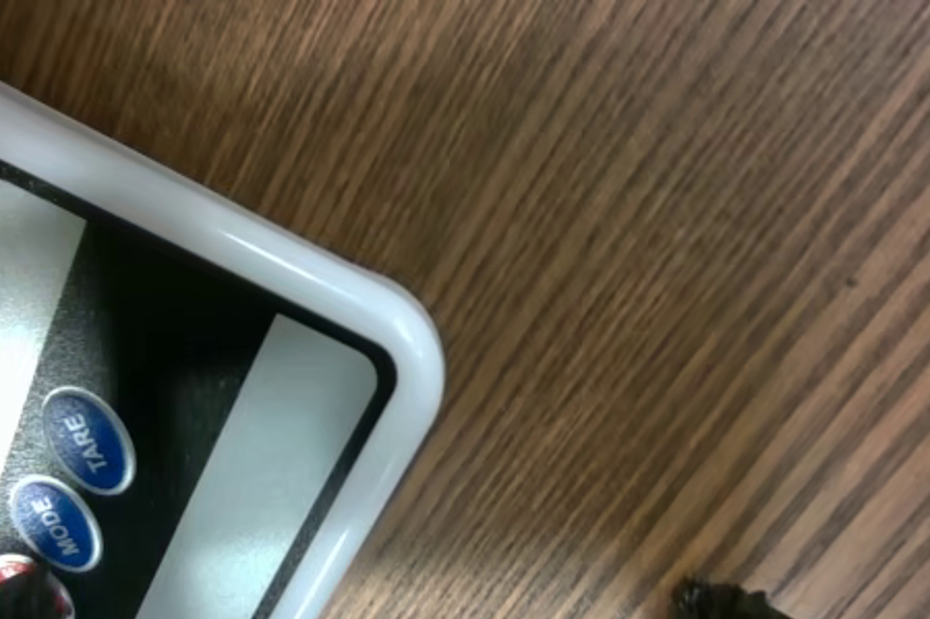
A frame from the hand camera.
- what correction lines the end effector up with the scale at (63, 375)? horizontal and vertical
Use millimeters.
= left: 38, then up: 36
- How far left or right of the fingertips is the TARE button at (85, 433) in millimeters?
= left: 36
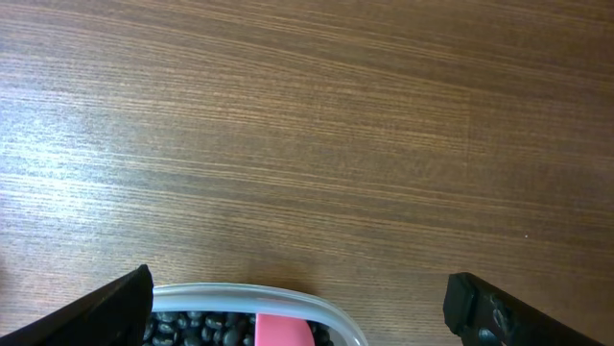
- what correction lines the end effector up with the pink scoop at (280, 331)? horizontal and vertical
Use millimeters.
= left: 13, then down: 81
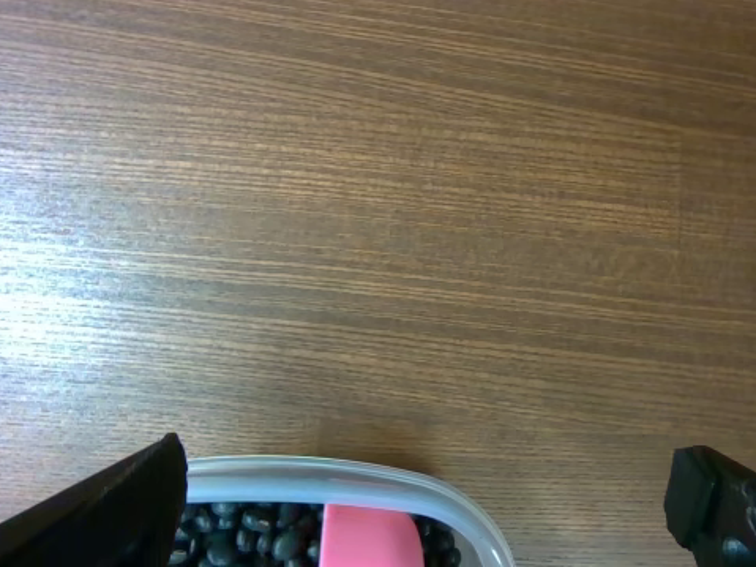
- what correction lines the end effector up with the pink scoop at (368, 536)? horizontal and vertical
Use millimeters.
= left: 23, then down: 78
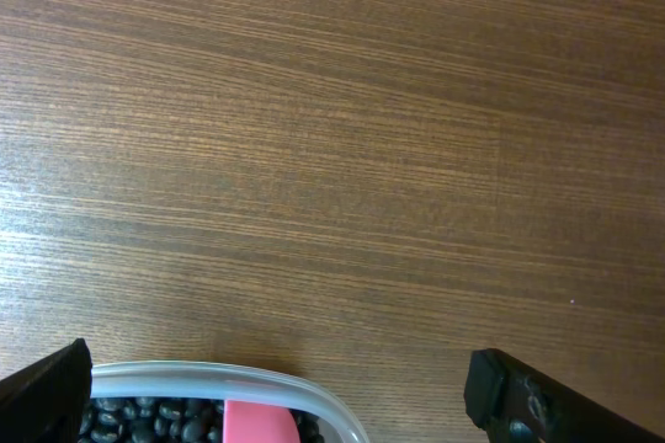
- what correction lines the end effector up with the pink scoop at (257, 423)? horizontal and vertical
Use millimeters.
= left: 12, then down: 80
